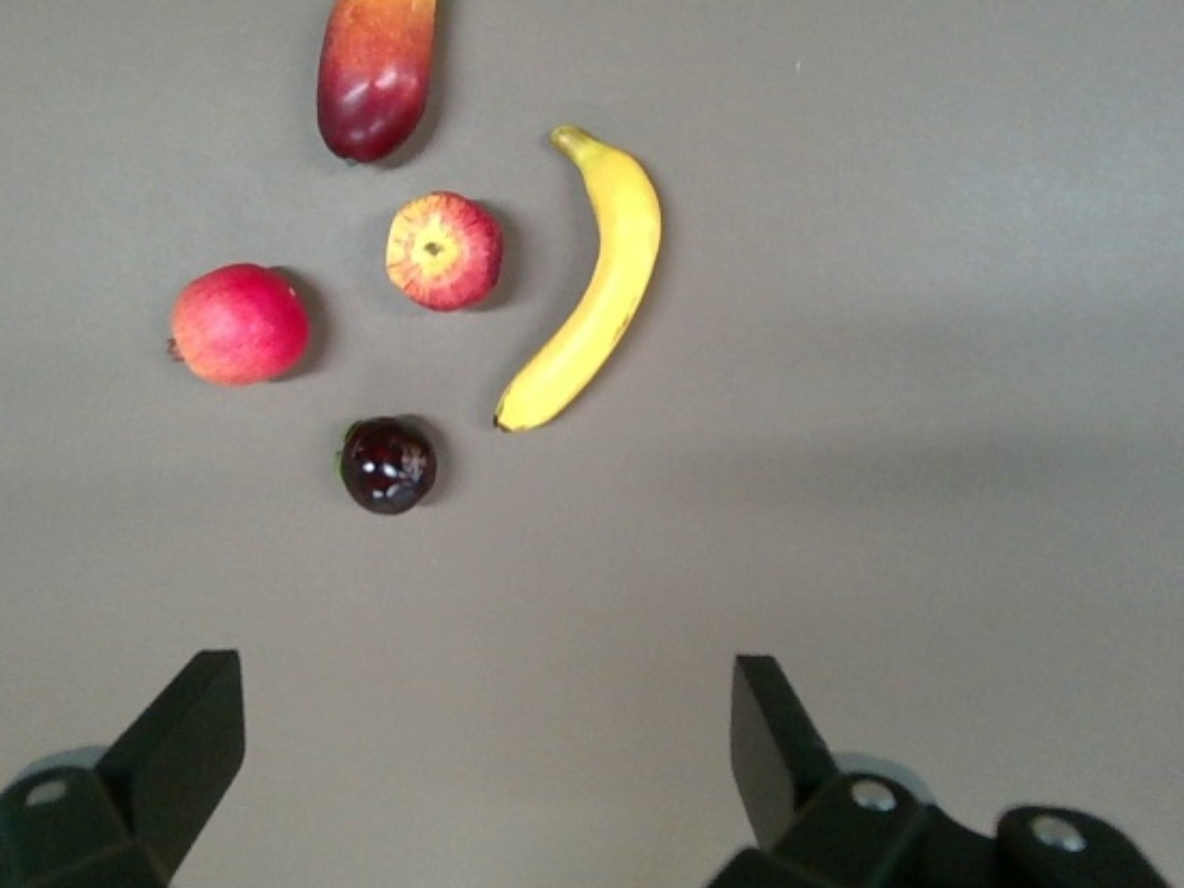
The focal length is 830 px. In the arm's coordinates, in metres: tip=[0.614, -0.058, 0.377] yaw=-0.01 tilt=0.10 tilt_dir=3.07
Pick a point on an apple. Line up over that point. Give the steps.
Apple: pixel (445, 252)
Spot straight below the gripper: (581, 429)
Offset right in the image ≈ -0.073 m
Offset up in the image ≈ 0.111 m
Image right, in the arm's axes = (cos(yaw), sin(yaw)) = (cos(-0.01), sin(-0.01)) = (1.000, -0.010)
Image up, in the arm's axes = (-sin(yaw), cos(yaw)) = (0.010, 1.000)
Move = offset right × image right + offset up × image up = -0.073 × (1.000, -0.010) + 0.111 × (0.010, 1.000) = (-0.072, 0.112) m
New position = tip + move = (0.614, -0.058) + (-0.072, 0.112) = (0.542, 0.054) m
Distance to move = √((-0.072)² + 0.112²) = 0.133 m
Lined up to begin with (within 0.02 m)? 0.133 ≥ 0.02, so no
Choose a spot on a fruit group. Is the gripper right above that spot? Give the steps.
Fruit group: pixel (387, 468)
Spot straight below the gripper: (581, 429)
Offset right in the image ≈ -0.115 m
Offset up in the image ≈ -0.016 m
Image right, in the arm's axes = (cos(yaw), sin(yaw)) = (cos(-0.01), sin(-0.01)) = (1.000, -0.010)
Image up, in the arm's axes = (-sin(yaw), cos(yaw)) = (0.010, 1.000)
Move = offset right × image right + offset up × image up = -0.115 × (1.000, -0.010) + (-0.016) × (0.010, 1.000) = (-0.115, -0.015) m
New position = tip + move = (0.614, -0.058) + (-0.115, -0.015) = (0.499, -0.073) m
Distance to move = √((-0.115)² + (-0.015)²) = 0.116 m
Lined up (within 0.02 m)? 0.116 ≥ 0.02, so no
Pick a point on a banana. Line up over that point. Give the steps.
Banana: pixel (599, 277)
Spot straight below the gripper: (581, 429)
Offset right in the image ≈ 0.014 m
Offset up in the image ≈ 0.096 m
Image right, in the arm's axes = (cos(yaw), sin(yaw)) = (cos(-0.01), sin(-0.01)) = (1.000, -0.010)
Image up, in the arm's axes = (-sin(yaw), cos(yaw)) = (0.010, 1.000)
Move = offset right × image right + offset up × image up = 0.014 × (1.000, -0.010) + 0.096 × (0.010, 1.000) = (0.015, 0.096) m
New position = tip + move = (0.614, -0.058) + (0.015, 0.096) = (0.629, 0.038) m
Distance to move = √(0.015² + 0.096²) = 0.097 m
Lined up to begin with (within 0.02 m)? 0.097 ≥ 0.02, so no
